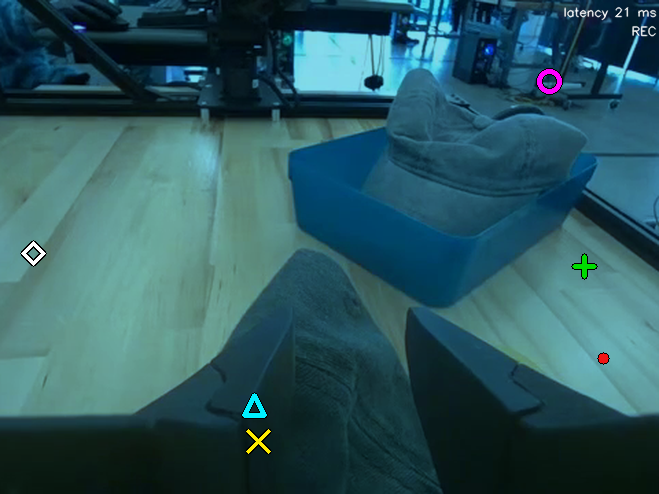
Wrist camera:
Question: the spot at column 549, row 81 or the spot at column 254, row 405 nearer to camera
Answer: the spot at column 254, row 405

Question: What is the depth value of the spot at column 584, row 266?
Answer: approx. 39.8 cm

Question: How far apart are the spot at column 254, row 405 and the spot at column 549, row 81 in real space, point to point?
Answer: approx. 543.1 cm

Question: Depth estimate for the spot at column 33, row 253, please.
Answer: approx. 35.3 cm

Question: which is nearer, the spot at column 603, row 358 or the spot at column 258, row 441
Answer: the spot at column 258, row 441

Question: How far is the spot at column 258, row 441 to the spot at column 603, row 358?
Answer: approx. 31.1 cm

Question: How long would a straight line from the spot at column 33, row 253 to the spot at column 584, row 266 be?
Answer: approx. 46.8 cm

